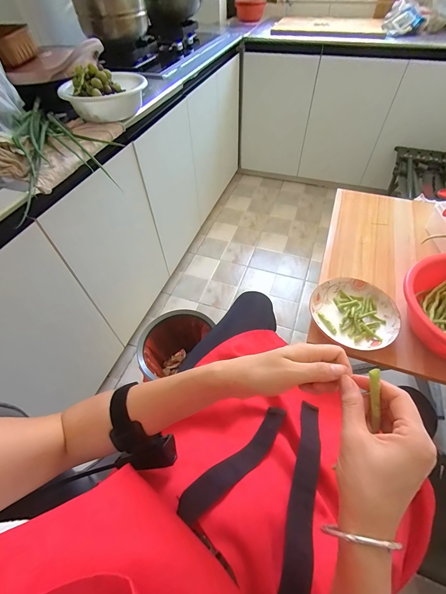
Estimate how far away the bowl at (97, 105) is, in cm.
79.1
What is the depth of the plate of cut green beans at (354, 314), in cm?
59.1
